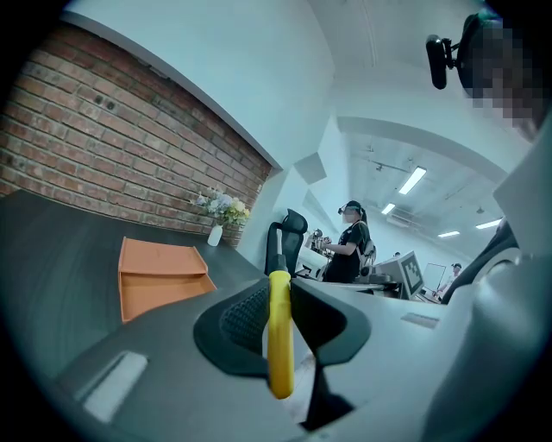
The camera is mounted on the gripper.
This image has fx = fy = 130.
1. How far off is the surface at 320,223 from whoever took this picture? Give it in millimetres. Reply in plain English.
The camera sees the surface at 320,223 at a depth of 2921 millimeters.
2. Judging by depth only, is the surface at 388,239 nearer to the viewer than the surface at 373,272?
No
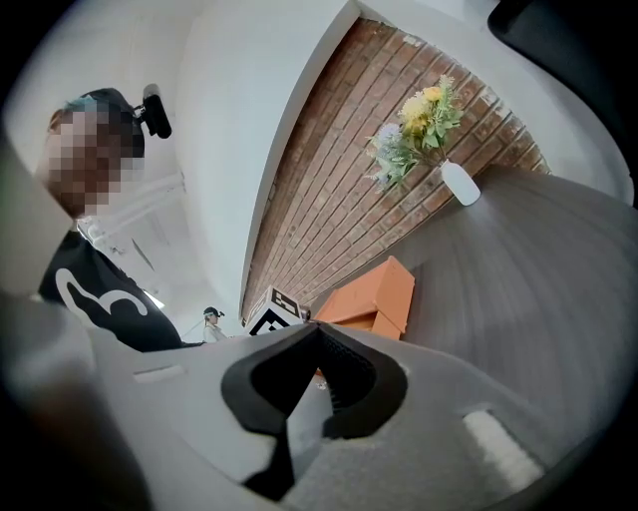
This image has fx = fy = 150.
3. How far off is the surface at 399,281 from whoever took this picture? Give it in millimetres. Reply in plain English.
The camera sees the surface at 399,281 at a depth of 276 millimeters.
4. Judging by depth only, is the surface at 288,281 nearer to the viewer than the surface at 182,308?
Yes
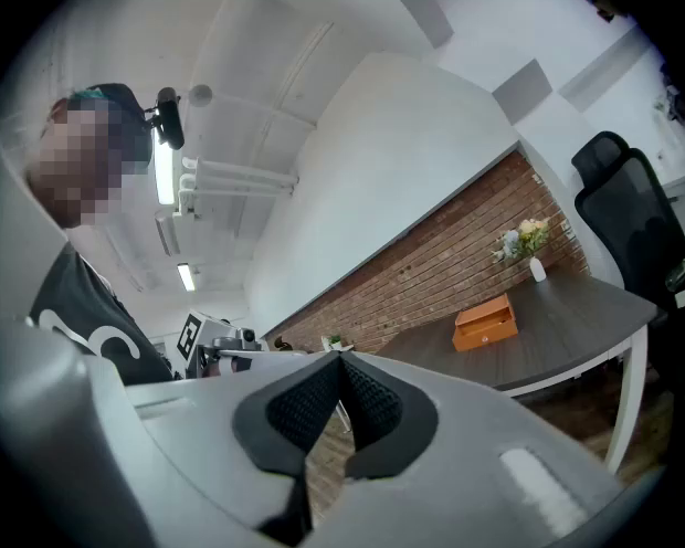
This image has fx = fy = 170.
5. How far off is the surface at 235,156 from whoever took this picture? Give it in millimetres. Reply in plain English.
The camera sees the surface at 235,156 at a depth of 1594 millimeters.
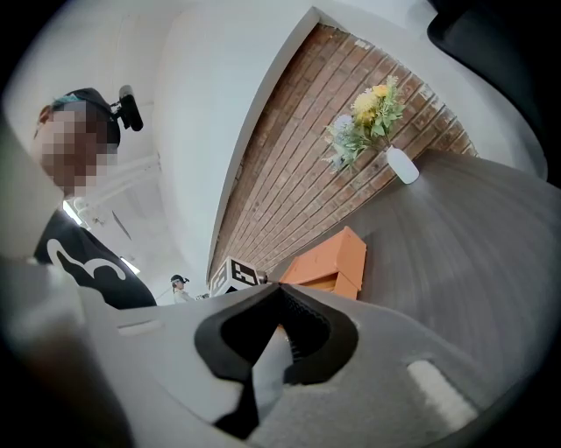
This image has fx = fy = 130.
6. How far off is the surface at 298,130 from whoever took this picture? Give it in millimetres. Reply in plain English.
The camera sees the surface at 298,130 at a depth of 552 millimeters.
